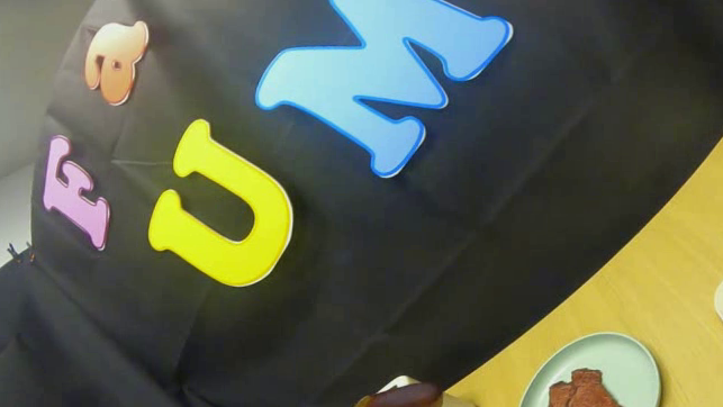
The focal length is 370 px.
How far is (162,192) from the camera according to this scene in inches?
25.78

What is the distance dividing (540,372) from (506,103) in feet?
1.399

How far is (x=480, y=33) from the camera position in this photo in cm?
44.9

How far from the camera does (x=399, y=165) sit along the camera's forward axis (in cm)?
54.2

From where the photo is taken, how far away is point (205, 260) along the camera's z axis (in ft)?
2.201

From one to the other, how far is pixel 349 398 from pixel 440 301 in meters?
0.350

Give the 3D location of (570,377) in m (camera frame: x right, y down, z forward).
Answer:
(0.273, 0.236, 0.354)

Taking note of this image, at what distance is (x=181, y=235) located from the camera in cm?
66.9

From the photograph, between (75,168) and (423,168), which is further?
(75,168)

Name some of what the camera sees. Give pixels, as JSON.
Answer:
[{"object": "wooden table", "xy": [683, 288]}]

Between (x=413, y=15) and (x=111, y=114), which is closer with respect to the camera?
(x=413, y=15)

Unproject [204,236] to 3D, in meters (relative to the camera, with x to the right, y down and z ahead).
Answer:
(-0.308, 0.061, 0.657)

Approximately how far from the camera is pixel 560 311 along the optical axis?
48.0 cm

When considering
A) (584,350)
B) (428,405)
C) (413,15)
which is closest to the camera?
(428,405)

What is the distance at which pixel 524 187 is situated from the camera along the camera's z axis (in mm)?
498

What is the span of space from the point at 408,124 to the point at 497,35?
0.209 metres

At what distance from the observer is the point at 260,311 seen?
2.203ft

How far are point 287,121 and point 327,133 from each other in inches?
2.78
